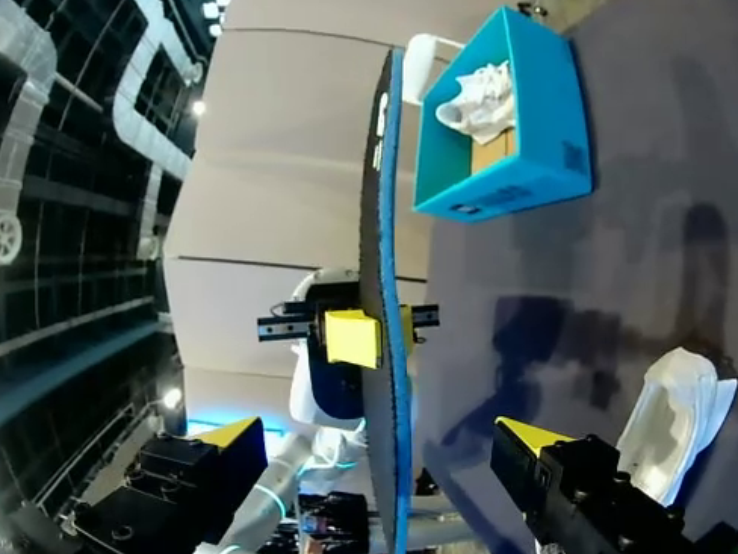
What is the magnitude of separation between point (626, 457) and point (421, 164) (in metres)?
0.66

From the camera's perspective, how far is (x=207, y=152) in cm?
161.6

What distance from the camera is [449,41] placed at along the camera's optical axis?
1.35 metres

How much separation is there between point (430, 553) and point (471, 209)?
9.062ft

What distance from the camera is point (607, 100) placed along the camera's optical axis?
307 mm

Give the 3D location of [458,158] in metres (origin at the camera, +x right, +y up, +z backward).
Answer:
(0.210, 0.286, -0.700)

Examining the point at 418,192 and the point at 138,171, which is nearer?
the point at 418,192

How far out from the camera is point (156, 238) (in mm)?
4653

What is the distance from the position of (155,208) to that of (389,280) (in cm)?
570.2

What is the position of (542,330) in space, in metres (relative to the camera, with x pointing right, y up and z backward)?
(0.268, -0.079, -0.437)

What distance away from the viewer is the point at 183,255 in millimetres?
1456

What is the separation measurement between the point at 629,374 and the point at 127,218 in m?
5.70

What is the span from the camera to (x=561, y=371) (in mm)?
378

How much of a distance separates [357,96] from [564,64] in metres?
1.53

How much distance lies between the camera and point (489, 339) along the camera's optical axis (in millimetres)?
577

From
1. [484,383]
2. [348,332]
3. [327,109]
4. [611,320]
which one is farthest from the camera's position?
[327,109]

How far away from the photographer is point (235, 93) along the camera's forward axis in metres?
1.52

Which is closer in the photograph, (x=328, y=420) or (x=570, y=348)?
(x=328, y=420)

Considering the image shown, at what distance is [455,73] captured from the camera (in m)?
0.55

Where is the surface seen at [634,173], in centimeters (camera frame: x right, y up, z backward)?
(32.5, 14.0, -27.8)

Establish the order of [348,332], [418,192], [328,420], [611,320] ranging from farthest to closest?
1. [418,192]
2. [611,320]
3. [328,420]
4. [348,332]

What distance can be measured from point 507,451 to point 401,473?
0.136ft

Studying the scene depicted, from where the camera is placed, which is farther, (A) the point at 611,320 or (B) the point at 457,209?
(B) the point at 457,209
